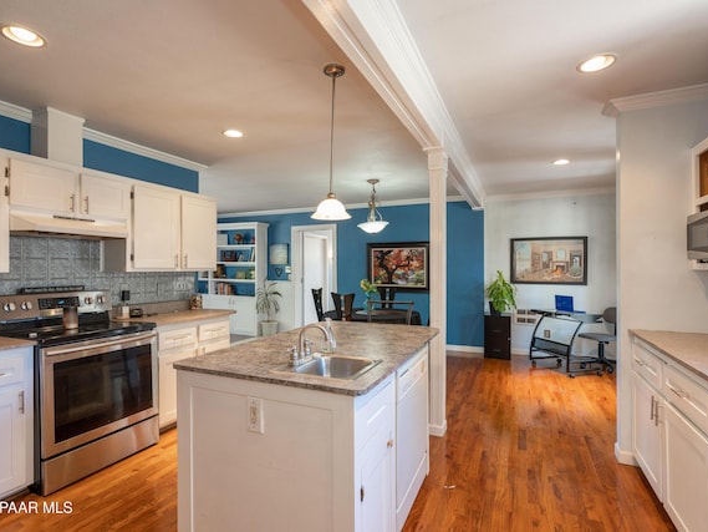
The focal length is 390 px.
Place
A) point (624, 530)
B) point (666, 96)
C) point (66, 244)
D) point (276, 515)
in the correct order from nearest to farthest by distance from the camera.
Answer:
point (276, 515), point (624, 530), point (666, 96), point (66, 244)

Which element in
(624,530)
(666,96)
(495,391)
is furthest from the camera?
(495,391)

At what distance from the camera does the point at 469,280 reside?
6.10 metres

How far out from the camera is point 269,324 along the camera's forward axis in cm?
711

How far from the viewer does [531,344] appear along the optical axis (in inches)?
216

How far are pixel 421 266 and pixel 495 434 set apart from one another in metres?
3.41

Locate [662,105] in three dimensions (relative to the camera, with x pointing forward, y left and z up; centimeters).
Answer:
(255, -198, 103)

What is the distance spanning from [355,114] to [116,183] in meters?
1.96

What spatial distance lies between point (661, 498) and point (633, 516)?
17cm

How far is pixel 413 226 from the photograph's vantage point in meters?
6.40

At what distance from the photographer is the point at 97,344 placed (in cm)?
255

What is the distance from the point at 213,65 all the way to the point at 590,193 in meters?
5.30

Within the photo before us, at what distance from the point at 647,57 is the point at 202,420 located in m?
2.86

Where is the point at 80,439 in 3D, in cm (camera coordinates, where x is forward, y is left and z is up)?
(245, 174, -110)

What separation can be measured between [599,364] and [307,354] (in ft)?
16.1

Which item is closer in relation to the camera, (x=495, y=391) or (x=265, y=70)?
(x=265, y=70)

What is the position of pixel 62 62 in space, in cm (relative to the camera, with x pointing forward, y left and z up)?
(210, 159, 110)

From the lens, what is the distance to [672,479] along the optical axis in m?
1.96

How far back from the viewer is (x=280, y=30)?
182 centimetres

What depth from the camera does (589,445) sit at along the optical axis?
2.97 metres

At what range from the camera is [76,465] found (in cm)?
242

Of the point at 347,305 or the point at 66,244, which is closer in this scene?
the point at 66,244

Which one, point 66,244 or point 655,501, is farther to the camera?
point 66,244
